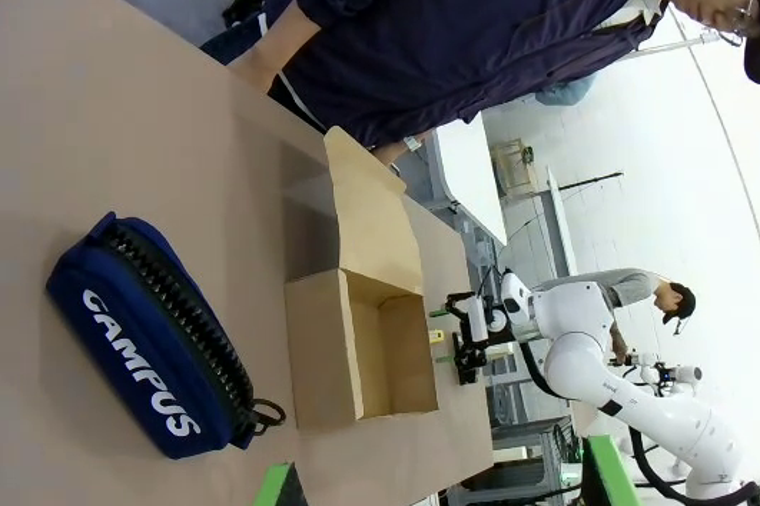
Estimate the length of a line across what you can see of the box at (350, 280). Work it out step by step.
Real size ≈ 41.2 cm
Edges: (333, 129), (367, 417)
Apparent size = sqrt((367 - 333)^2 + (417 - 129)^2) = 290 px
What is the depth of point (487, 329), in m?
0.909
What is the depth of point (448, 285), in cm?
115.9
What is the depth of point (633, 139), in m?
4.202
